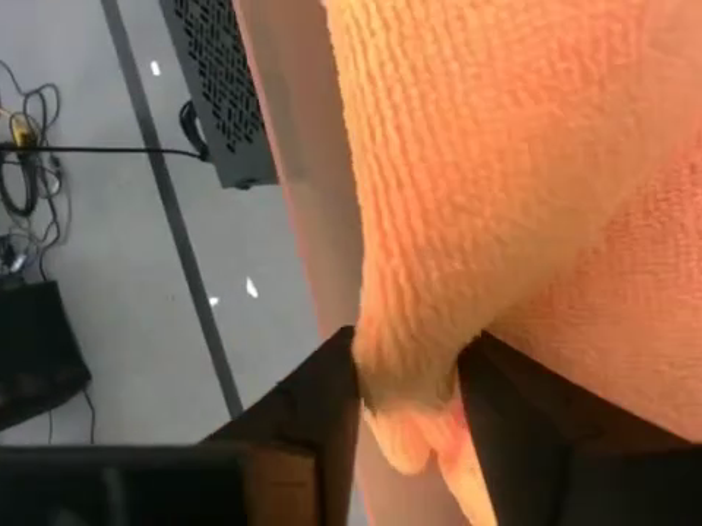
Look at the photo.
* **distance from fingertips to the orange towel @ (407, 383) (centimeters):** 1.8
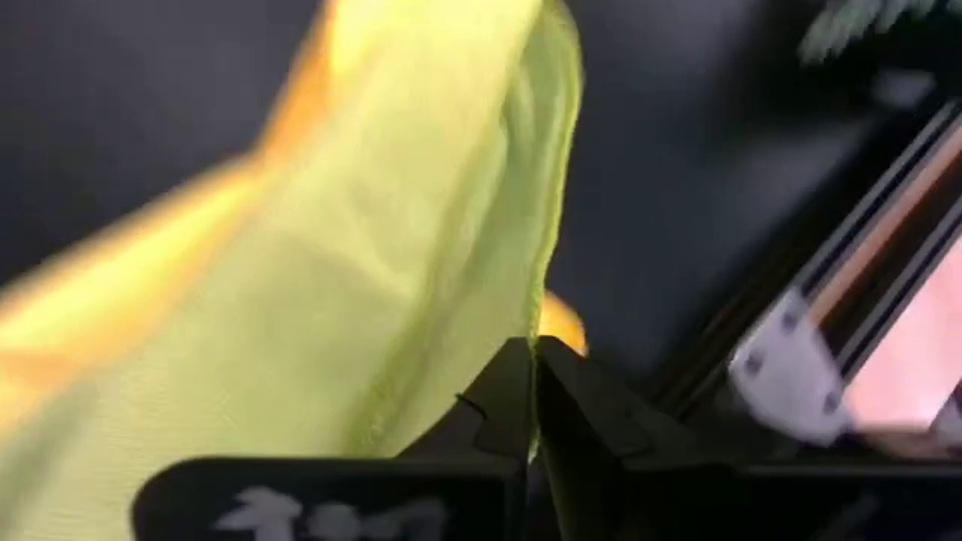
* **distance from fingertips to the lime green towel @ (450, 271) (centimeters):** 6.5
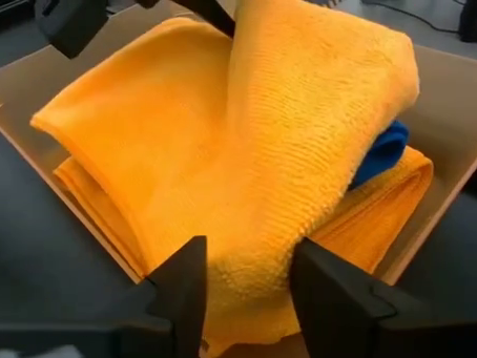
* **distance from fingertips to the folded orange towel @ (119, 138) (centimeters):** 10.8
